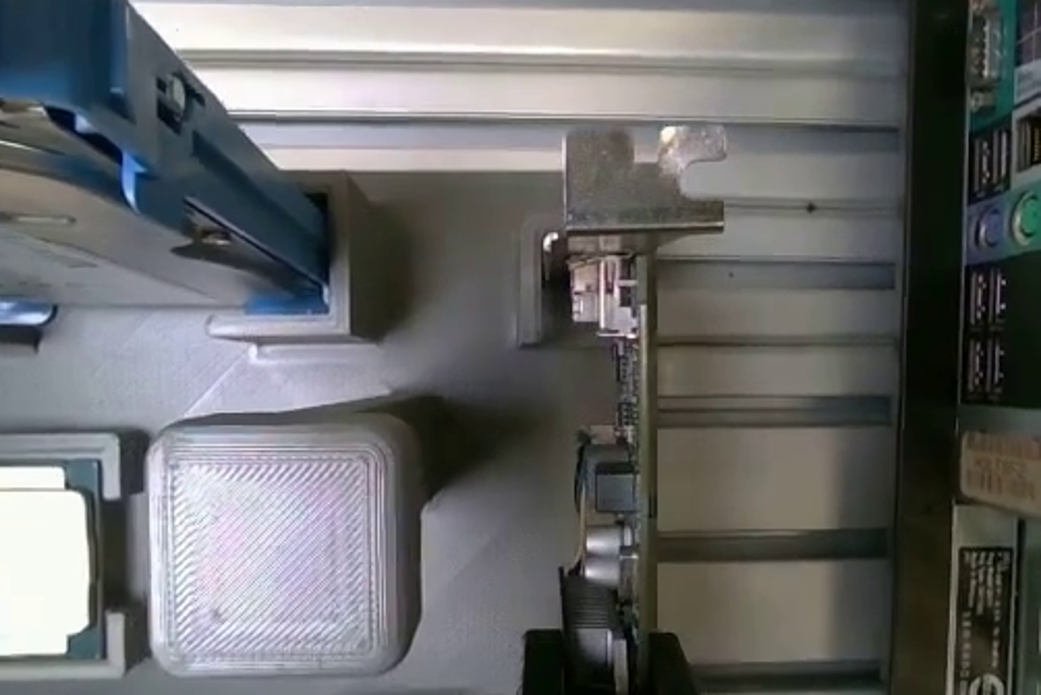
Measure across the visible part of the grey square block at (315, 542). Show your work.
Real size ≈ 2.8 cm
Edges: (150, 542), (419, 542)
Apparent size = 419 − 150 = 269 px
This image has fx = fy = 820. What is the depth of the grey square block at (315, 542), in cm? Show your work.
Depth = focal length × real size ÷ apparent size = 820 × 2.8 ÷ 269 = 8.5 cm
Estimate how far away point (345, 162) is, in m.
0.229
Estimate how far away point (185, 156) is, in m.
0.099
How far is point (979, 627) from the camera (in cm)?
22.0
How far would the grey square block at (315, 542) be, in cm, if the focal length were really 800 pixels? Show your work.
Depth = focal length × real size ÷ apparent size = 800 × 2.8 ÷ 269 = 8.3 cm
